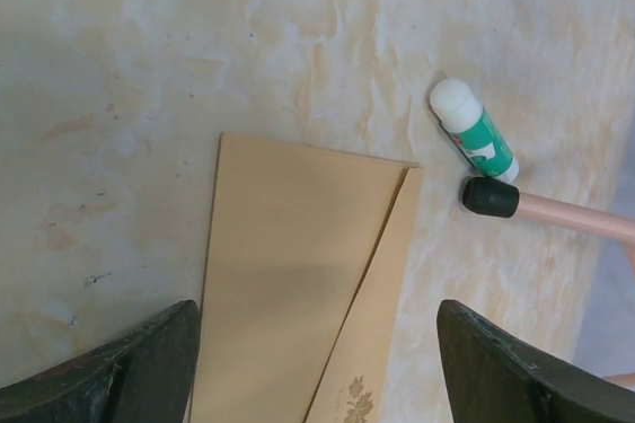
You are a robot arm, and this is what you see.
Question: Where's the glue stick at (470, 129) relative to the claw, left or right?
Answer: The answer is right.

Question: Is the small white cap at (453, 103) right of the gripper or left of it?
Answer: Looks like right.

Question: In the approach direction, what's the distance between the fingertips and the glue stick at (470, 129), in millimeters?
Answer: Around 101 mm forward.

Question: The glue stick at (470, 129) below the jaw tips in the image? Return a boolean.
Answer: False.

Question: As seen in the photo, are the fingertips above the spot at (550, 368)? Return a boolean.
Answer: True.

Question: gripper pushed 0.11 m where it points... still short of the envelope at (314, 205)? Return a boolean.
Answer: false

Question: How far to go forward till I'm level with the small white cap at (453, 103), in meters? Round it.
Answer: 0.10 m.

